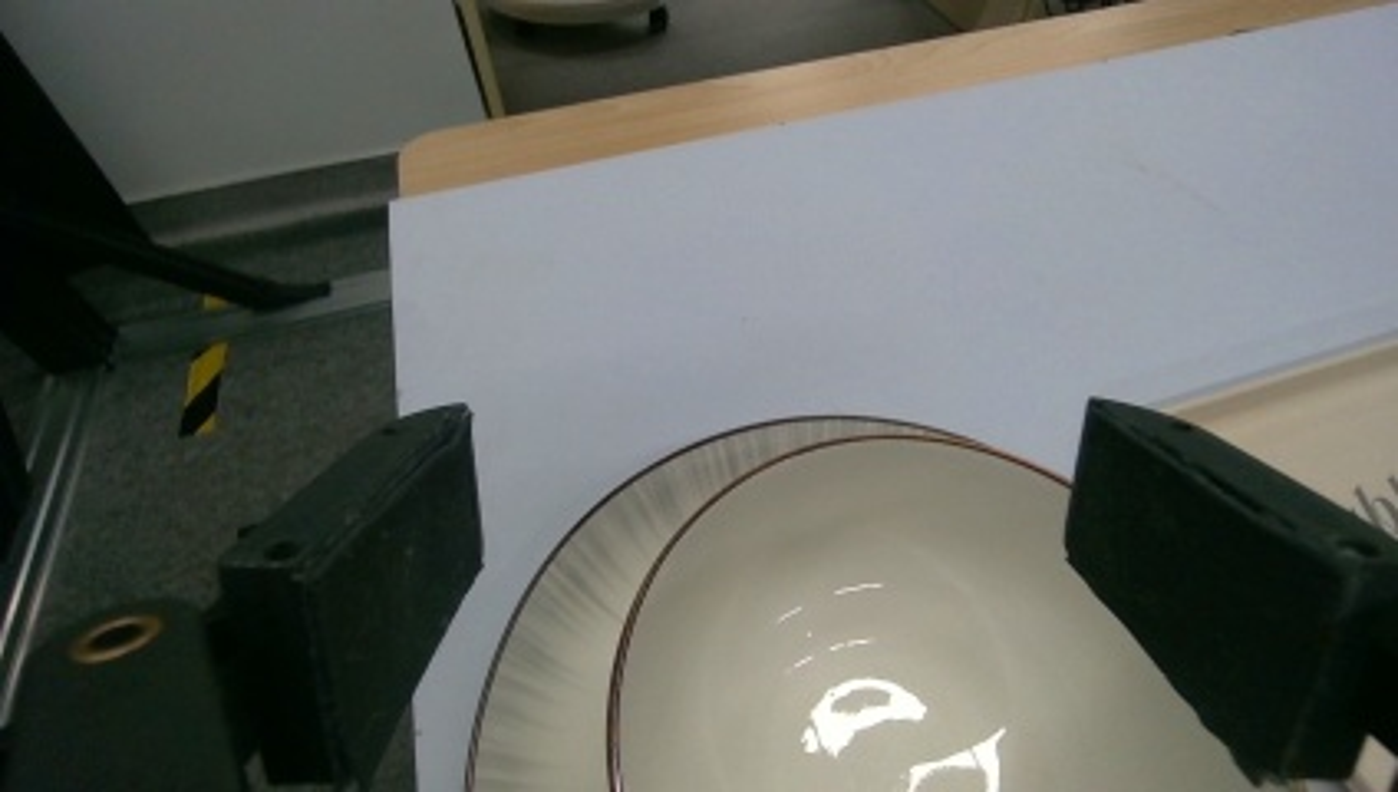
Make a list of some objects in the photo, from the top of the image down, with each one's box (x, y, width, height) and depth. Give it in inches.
1. beige tray: [1167, 340, 231, 452]; 9.6 in
2. white plate: [468, 416, 478, 376]; 7.0 in
3. white plate: [610, 439, 643, 353]; 8.0 in

